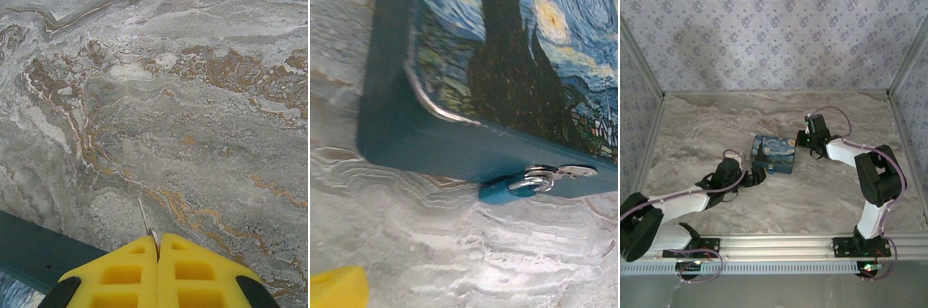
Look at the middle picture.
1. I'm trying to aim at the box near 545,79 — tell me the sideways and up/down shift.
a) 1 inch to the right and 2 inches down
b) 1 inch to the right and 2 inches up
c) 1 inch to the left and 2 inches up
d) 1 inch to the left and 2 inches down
b
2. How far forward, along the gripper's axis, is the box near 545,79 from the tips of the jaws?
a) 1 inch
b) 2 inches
b
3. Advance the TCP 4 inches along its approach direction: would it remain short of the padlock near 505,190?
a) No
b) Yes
a
